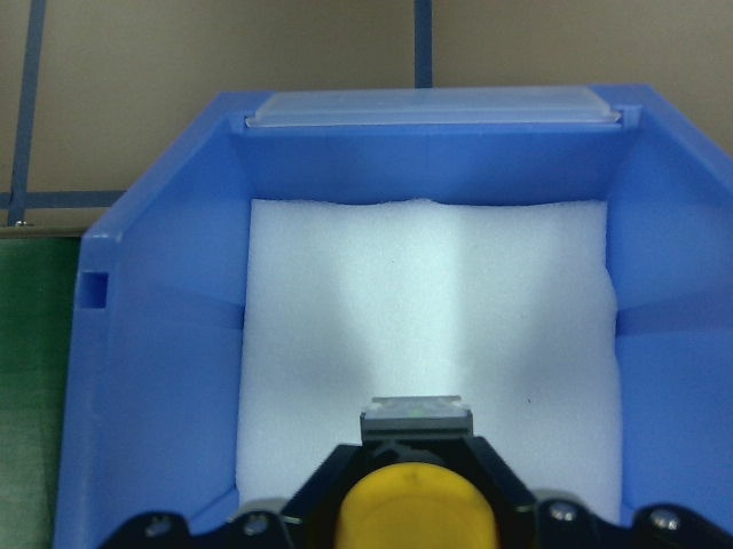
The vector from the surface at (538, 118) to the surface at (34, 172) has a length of 28 cm.
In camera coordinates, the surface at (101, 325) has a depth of 15 cm.
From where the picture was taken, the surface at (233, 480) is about 24 cm away.
